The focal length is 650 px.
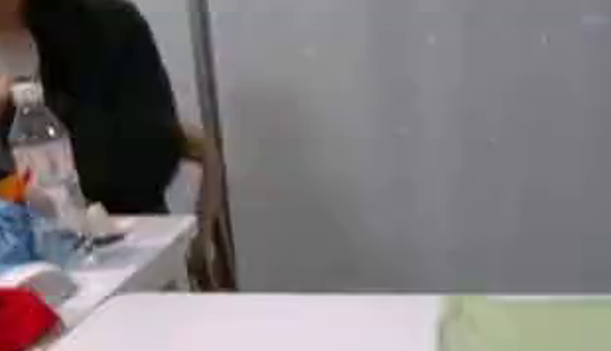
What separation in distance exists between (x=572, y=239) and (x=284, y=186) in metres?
0.88

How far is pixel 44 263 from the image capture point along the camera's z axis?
853 millimetres

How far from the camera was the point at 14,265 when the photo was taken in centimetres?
82.5

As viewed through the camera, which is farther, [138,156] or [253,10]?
[253,10]

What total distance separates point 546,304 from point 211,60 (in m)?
1.52

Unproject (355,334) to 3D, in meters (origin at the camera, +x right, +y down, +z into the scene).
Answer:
(0.048, 0.150, 0.606)

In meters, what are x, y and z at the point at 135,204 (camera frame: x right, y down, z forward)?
(-0.277, 0.050, 1.124)

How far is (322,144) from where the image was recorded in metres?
1.96

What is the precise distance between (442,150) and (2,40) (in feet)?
3.84

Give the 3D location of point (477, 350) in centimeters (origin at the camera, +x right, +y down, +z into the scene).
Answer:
(15.3, 15.4, 55.2)

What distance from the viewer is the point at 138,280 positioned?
842 mm

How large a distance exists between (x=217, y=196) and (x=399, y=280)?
77.2 centimetres

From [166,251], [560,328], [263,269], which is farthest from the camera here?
[263,269]

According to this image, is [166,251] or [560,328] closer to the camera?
[560,328]

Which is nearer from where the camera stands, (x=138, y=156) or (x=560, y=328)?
(x=560, y=328)

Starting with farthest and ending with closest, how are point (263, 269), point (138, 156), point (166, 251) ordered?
point (263, 269) → point (138, 156) → point (166, 251)

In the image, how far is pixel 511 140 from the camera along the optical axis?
181.4cm

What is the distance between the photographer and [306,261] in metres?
2.05

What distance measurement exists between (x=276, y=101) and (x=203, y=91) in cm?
21.9

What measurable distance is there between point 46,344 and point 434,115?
139.2 cm

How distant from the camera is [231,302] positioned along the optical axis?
70.1 cm

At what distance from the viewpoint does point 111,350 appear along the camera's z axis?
626 mm

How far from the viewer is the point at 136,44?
1127 millimetres
